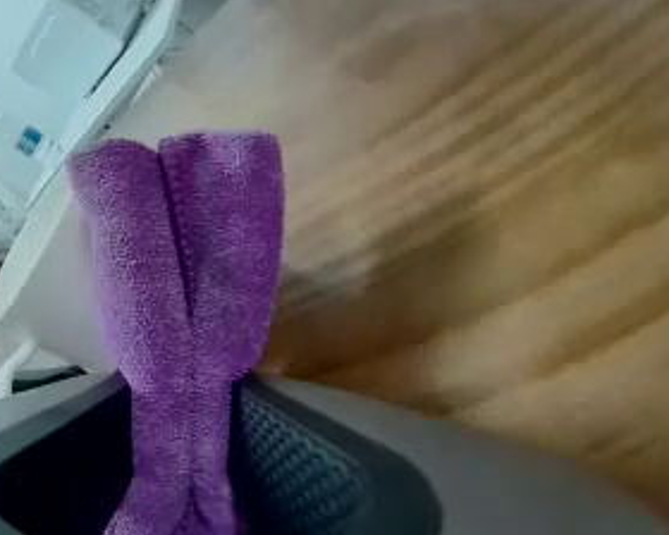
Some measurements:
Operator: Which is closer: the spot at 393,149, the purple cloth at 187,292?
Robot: the purple cloth at 187,292
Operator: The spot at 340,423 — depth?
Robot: 8.1 cm
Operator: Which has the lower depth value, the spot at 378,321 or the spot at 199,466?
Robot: the spot at 199,466
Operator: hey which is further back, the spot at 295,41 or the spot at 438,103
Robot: the spot at 295,41
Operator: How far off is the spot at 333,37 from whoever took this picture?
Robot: 21.6 cm
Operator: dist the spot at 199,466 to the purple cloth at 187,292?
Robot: 5.3 cm
